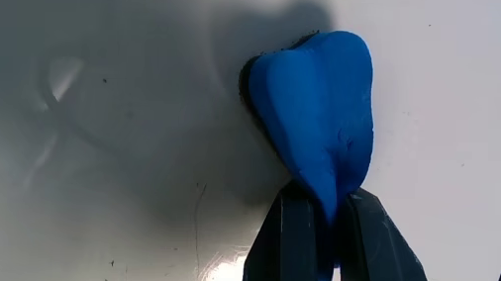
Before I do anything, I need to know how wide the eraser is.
Around 1.2 in, I'd say.
